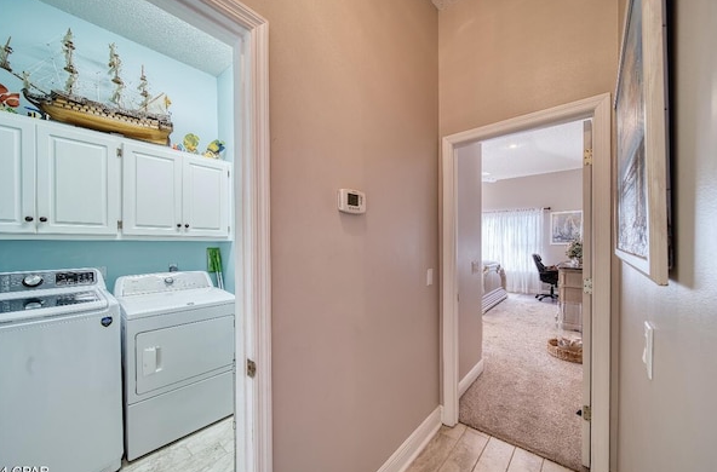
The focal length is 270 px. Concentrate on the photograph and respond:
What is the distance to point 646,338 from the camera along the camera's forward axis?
75 centimetres

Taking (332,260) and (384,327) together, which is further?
(384,327)

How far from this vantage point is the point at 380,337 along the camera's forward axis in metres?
1.48

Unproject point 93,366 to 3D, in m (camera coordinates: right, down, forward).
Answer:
(-1.54, 0.76, 1.49)

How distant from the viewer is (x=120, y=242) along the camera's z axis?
2.20 meters

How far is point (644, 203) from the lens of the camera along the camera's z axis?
62 cm

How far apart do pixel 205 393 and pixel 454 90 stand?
2938 millimetres

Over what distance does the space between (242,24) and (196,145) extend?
6.69 feet

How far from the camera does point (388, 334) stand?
153 centimetres

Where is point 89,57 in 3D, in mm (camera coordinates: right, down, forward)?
(-2157, -1424, 2083)

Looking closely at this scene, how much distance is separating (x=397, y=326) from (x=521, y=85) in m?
1.67

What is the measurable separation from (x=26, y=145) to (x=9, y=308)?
0.98m

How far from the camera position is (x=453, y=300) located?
6.44 feet

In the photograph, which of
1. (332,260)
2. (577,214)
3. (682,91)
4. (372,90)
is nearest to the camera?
(682,91)

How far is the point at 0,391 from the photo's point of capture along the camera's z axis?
4.04ft

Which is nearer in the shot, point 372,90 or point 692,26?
point 692,26

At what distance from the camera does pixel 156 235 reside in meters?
2.18

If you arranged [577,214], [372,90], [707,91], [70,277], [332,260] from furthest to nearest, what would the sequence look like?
[577,214] > [70,277] > [372,90] > [332,260] > [707,91]

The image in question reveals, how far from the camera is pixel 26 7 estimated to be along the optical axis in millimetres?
1845

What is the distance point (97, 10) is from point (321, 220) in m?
2.58

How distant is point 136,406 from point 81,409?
0.28 metres

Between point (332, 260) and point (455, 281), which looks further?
point (455, 281)

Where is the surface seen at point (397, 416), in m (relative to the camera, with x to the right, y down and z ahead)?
(0.23, 1.10, 1.60)
